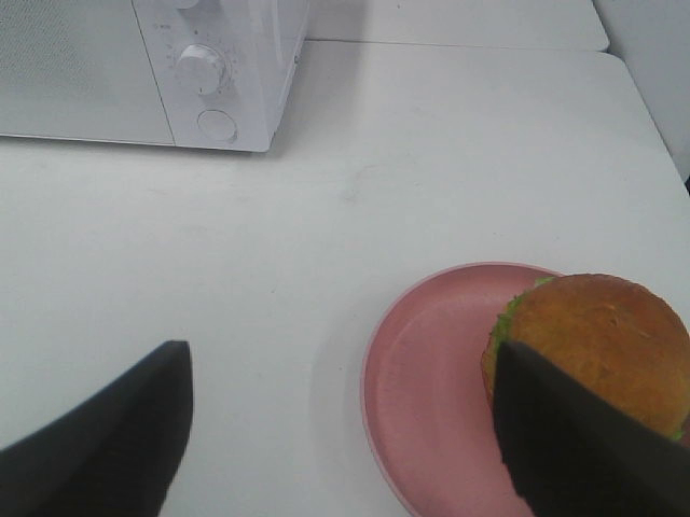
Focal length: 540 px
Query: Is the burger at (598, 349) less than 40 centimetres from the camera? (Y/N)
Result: Y.
